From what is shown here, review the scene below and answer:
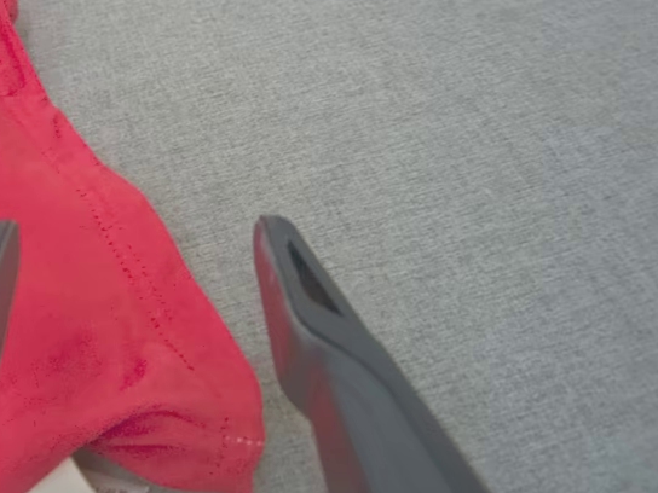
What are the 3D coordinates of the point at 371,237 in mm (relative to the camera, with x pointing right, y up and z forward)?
(12, 3, 188)

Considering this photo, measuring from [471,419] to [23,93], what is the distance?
190 mm

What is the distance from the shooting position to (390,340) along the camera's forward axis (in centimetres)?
17.2

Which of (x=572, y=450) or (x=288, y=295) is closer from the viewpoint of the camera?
(x=288, y=295)

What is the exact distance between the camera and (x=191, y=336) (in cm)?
16.6

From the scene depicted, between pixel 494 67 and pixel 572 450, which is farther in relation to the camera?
pixel 494 67

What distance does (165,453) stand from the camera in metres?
0.146

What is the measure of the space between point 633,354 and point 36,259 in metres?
0.166

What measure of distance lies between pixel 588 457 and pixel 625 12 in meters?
0.180

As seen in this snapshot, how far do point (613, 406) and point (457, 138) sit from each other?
0.091 metres

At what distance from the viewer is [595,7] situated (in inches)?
10.32

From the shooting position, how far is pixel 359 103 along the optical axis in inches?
8.61

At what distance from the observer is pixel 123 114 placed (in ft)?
0.675

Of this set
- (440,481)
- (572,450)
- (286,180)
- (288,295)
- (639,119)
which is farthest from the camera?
(639,119)

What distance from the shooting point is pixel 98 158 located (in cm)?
19.4

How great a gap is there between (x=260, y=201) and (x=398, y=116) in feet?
0.196

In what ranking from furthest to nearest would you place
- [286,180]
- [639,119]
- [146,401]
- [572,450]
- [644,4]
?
[644,4] → [639,119] → [286,180] → [572,450] → [146,401]

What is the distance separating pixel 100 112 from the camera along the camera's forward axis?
206 mm

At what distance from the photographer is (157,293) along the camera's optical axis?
0.563ft

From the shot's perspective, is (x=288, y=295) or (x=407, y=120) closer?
(x=288, y=295)

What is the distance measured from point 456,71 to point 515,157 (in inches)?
1.69

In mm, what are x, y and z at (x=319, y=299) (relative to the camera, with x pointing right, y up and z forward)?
(-1, -8, 96)

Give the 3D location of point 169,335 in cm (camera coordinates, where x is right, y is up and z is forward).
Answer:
(-4.4, -2.6, 16.5)
